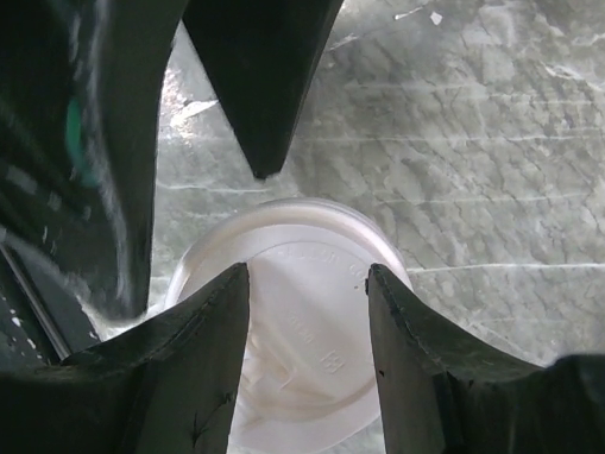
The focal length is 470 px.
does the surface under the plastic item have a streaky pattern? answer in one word yes
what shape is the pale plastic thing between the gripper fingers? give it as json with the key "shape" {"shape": "round"}
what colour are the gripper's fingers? black
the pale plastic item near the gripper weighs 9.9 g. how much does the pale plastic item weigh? it weighs 9.9 g.
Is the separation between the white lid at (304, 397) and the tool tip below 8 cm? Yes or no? Yes.
